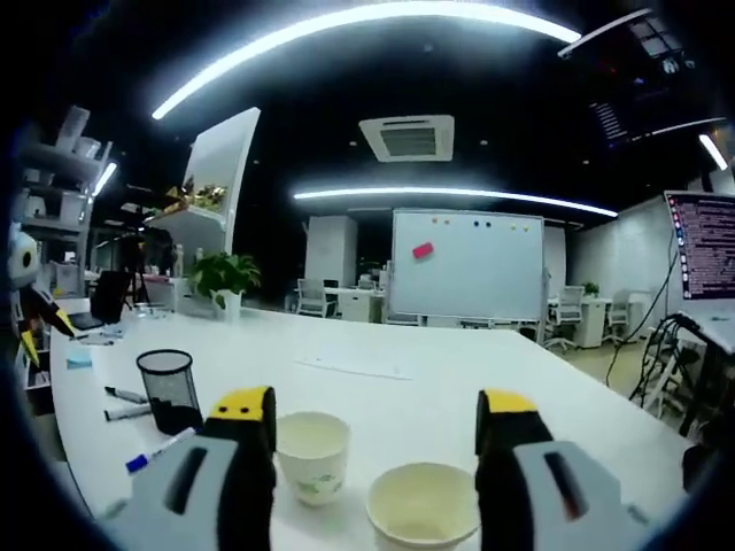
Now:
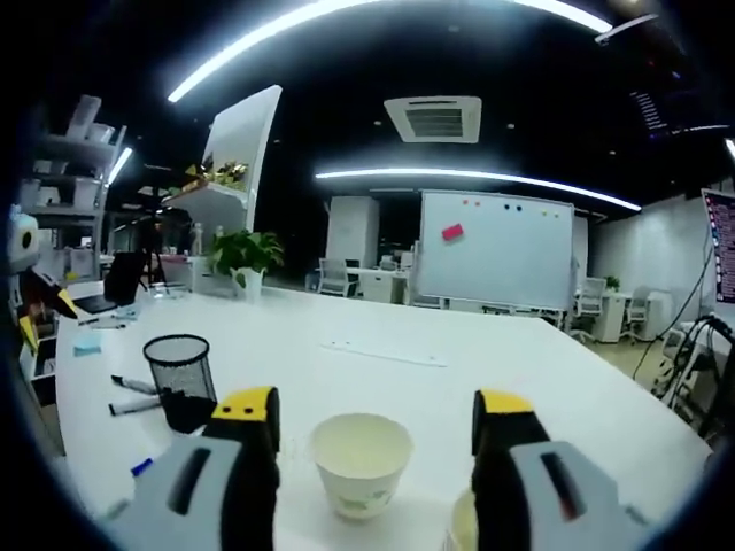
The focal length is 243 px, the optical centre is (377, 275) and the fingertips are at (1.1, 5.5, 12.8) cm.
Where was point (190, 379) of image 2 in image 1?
[176, 389]
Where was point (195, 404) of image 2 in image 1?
[181, 412]
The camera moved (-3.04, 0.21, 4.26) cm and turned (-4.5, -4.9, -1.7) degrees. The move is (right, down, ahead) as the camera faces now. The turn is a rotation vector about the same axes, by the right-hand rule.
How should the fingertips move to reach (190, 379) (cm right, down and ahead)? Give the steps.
Match in image 1: (176, 389)
Lens distortion: too large to triangulate
Depth ≈ 17.5 cm
Right of the camera ≈ -19.2 cm
Down from the camera ≈ 10.6 cm
Offset = (right, down, depth) − fingertips = (-19.2, 10.6, 17.5) − (1.1, 5.5, 12.8) = (-20.3, 5.1, 4.7) cm
Between the fingers? no
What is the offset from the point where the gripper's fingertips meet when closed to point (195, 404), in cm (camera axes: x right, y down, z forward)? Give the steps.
Match in image 1: (181, 412)
Lens distortion: too large to triangulate
Depth ≈ 17.9 cm
Right of the camera ≈ -19.8 cm
Down from the camera ≈ 14.0 cm
Offset = (right, down, depth) − fingertips = (-19.8, 14.0, 17.9) − (1.1, 5.5, 12.8) = (-20.9, 8.5, 5.1) cm
Between the fingers? no
